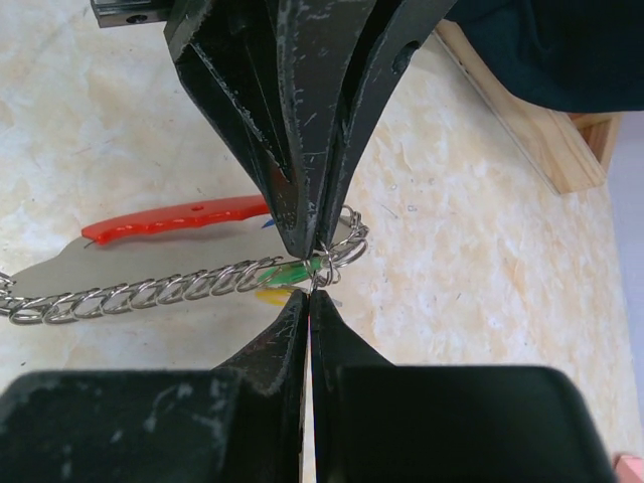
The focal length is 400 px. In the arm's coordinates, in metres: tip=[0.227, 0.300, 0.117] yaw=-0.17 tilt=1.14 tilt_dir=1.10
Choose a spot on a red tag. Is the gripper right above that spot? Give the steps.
Red tag: at (182, 215)
Going straight down, the gripper lands at: (217, 303)
Gap right in the image ~ -0.029 m
Gap up in the image ~ 0.045 m
Image right, in the arm's axes = (cos(yaw), sin(yaw)) = (cos(-0.17), sin(-0.17)) = (0.986, -0.169)
Image up, in the arm's axes = (-sin(yaw), cos(yaw)) = (0.169, 0.986)
Move = gap right * image right + gap up * image up = -0.029 * (0.986, -0.169) + 0.045 * (0.169, 0.986) = (-0.021, 0.049) m
Target = tip + move = (0.227, 0.300) + (-0.021, 0.049) = (0.206, 0.349) m
Distance to move = sqrt((-0.021)**2 + 0.049**2) = 0.053 m
Lined up (within 0.02 m)? 0.053 >= 0.02, so no
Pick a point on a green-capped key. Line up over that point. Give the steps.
Green-capped key: at (287, 273)
Going straight down, the gripper lands at: (217, 303)
Gap right in the image ~ -0.008 m (as if seen from straight overhead; perspective puts the point's pixel right of the landing spot)
Gap up in the image ~ 0.010 m
Image right, in the arm's axes = (cos(yaw), sin(yaw)) = (cos(-0.17), sin(-0.17)) = (0.986, -0.169)
Image up, in the arm's axes = (-sin(yaw), cos(yaw)) = (0.169, 0.986)
Move = gap right * image right + gap up * image up = -0.008 * (0.986, -0.169) + 0.010 * (0.169, 0.986) = (-0.006, 0.011) m
Target = tip + move = (0.227, 0.300) + (-0.006, 0.011) = (0.221, 0.311) m
Distance to move = sqrt((-0.006)**2 + 0.011**2) = 0.013 m
Lined up before moving (within 0.02 m)? 0.013 < 0.02, so yes
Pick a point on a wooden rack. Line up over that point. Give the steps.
Wooden rack: at (513, 112)
Going straight down, the gripper lands at: (217, 303)
Gap right in the image ~ 0.289 m
Gap up in the image ~ 0.201 m
Image right, in the arm's axes = (cos(yaw), sin(yaw)) = (cos(-0.17), sin(-0.17)) = (0.986, -0.169)
Image up, in the arm's axes = (-sin(yaw), cos(yaw)) = (0.169, 0.986)
Move = gap right * image right + gap up * image up = 0.289 * (0.986, -0.169) + 0.201 * (0.169, 0.986) = (0.319, 0.149) m
Target = tip + move = (0.227, 0.300) + (0.319, 0.149) = (0.546, 0.449) m
Distance to move = sqrt(0.319**2 + 0.149**2) = 0.352 m
Lined up before moving (within 0.02 m)? 0.352 >= 0.02, so no
